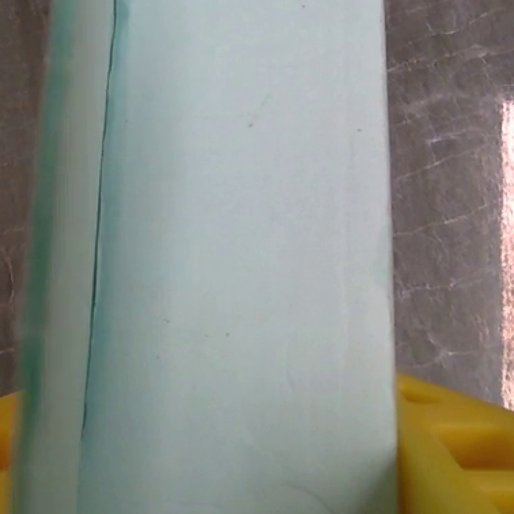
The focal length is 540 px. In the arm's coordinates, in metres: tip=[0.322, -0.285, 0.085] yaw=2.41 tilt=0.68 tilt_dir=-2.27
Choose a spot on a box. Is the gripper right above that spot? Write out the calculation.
Box: at (233, 211)
Going straight down, the gripper lands at: (232, 395)
Gap right in the picture ≈ 0.002 m
Gap up in the picture ≈ 0.026 m
Picture right, in the arm's axes = (cos(yaw), sin(yaw)) = (cos(2.41), sin(2.41)) = (-0.744, 0.668)
Picture up, in the arm's axes = (-sin(yaw), cos(yaw)) = (-0.668, -0.744)
Move = gap right × picture right + gap up × picture up = 0.002 × (-0.744, 0.668) + 0.026 × (-0.668, -0.744) = (-0.019, -0.018) m
Goal = tip + move = (0.322, -0.285) + (-0.019, -0.018) = (0.303, -0.303) m
Distance to move = √((-0.019)² + (-0.018)²) = 0.026 m
Lined up (within 0.02 m)? 0.026 ≥ 0.02, so no
